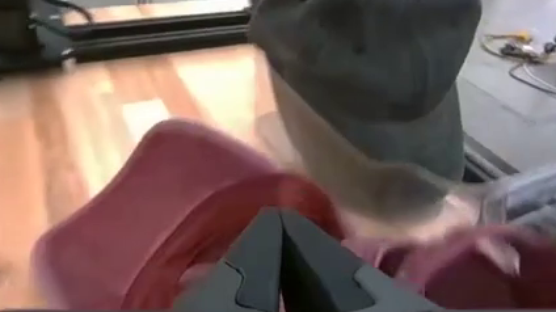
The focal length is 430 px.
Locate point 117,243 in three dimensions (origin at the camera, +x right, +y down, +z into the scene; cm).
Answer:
(-11.0, 6.0, 28.3)

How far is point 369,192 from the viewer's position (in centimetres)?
34.3

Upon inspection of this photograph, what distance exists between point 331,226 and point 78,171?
8.98 inches

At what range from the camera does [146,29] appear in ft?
1.817

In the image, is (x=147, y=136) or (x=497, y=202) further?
(x=147, y=136)

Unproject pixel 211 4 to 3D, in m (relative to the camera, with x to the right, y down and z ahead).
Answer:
(-0.106, -0.242, 0.669)

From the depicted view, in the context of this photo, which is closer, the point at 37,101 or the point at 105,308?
the point at 105,308

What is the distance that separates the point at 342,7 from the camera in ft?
0.937

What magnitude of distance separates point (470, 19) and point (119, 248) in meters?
0.289

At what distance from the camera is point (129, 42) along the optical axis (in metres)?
0.518

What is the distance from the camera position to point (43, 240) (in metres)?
0.269

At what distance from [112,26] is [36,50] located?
10.8 centimetres

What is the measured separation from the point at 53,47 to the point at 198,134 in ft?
0.950

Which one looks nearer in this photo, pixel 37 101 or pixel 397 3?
pixel 397 3

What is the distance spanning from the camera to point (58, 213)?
0.313m

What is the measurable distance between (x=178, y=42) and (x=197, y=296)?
53.0 centimetres

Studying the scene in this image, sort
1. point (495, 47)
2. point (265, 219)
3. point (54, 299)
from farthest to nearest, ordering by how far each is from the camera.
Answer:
point (495, 47) → point (54, 299) → point (265, 219)

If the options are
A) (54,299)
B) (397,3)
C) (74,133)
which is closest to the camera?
(54,299)

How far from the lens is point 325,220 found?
25.0 cm

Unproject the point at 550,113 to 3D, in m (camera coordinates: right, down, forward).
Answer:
(1.447, -0.229, 2.408)

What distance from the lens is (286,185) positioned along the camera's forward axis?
0.257m

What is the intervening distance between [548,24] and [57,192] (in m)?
4.035

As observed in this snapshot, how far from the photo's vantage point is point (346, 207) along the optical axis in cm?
36.5
